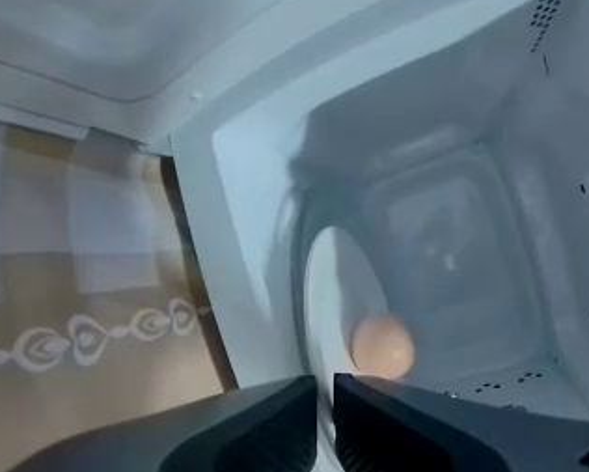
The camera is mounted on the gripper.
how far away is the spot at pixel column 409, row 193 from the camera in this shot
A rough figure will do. Approximately 29 centimetres.
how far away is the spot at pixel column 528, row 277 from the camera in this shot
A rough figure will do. Approximately 25 centimetres.
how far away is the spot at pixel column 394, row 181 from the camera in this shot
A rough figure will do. Approximately 29 centimetres.
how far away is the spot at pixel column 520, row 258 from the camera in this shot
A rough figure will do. Approximately 25 centimetres.
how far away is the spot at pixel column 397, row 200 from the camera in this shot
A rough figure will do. Approximately 29 centimetres.
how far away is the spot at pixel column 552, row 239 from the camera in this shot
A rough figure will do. Approximately 21 centimetres.
